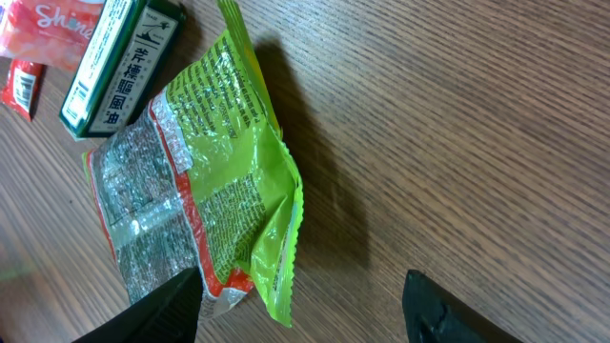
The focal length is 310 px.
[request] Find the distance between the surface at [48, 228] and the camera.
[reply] Close to 0.262 meters.
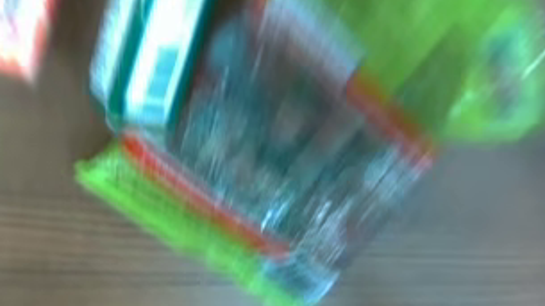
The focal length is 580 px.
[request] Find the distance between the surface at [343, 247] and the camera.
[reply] Close to 0.274 meters.
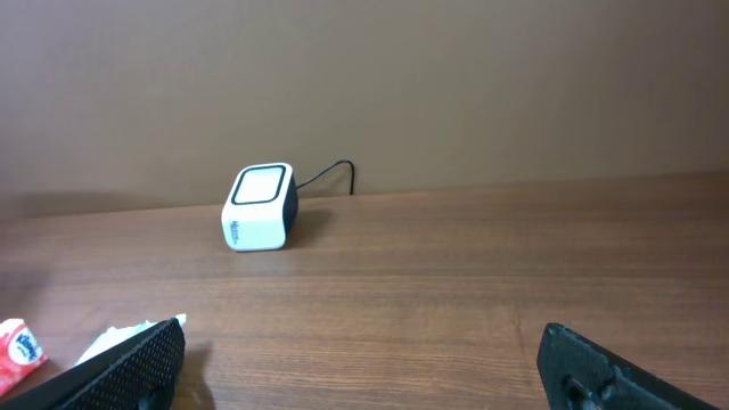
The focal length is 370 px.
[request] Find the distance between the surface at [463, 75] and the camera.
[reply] Close to 0.540 meters.
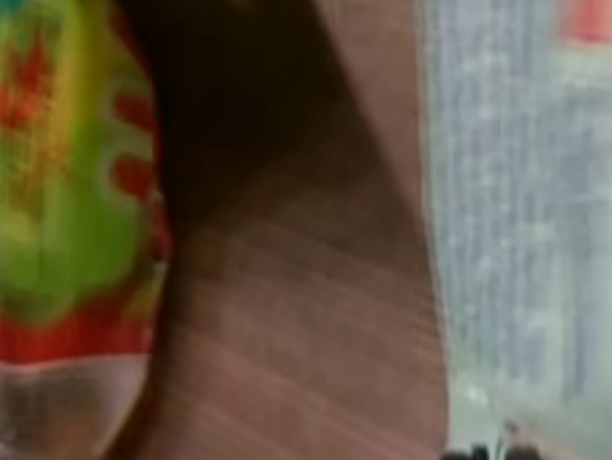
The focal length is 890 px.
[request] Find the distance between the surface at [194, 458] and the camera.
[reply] Close to 0.172 meters.
